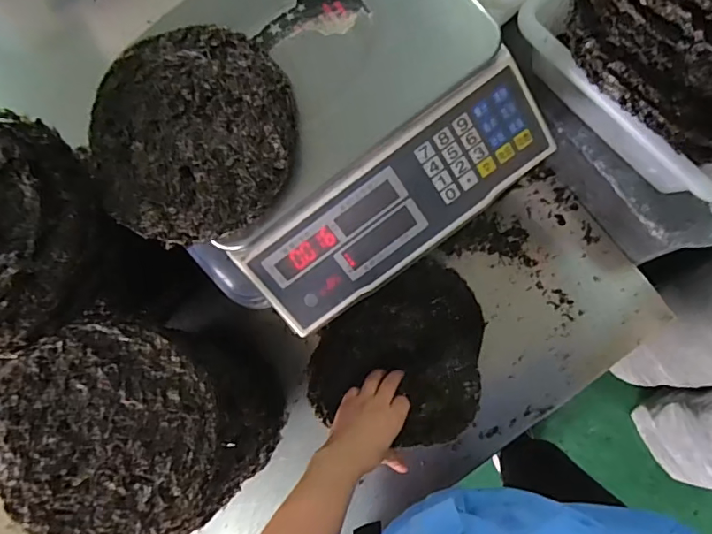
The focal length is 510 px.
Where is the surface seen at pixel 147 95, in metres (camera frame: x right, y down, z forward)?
(-0.199, -0.164, 0.489)

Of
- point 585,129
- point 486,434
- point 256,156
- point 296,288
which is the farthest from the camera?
point 486,434

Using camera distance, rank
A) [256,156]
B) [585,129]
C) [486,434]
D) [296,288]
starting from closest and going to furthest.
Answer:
[256,156] → [296,288] → [585,129] → [486,434]

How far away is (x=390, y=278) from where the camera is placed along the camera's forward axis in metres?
0.541

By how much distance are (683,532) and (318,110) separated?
51.1cm

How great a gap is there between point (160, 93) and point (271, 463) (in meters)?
0.512

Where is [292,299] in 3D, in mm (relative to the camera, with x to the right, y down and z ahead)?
(-65, 33, 522)

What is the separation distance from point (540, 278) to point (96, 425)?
56.4 centimetres

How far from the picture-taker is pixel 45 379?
47.3cm

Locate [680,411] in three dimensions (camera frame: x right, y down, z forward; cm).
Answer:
(62.9, 28.0, 99.1)

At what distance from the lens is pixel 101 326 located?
47.8 centimetres

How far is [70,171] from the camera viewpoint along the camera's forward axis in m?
0.485

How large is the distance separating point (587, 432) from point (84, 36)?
1510 millimetres

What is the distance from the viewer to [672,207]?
60.4 cm

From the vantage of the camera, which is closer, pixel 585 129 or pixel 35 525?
pixel 35 525

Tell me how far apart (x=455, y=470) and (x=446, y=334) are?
0.187 metres

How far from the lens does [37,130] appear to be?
0.516 meters

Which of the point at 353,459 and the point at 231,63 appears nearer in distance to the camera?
the point at 231,63

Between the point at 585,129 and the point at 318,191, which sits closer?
the point at 318,191

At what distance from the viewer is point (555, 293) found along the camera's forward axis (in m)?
0.705

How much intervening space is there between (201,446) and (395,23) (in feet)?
1.413

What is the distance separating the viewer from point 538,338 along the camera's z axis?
70.2 cm

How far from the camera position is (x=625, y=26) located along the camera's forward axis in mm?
412
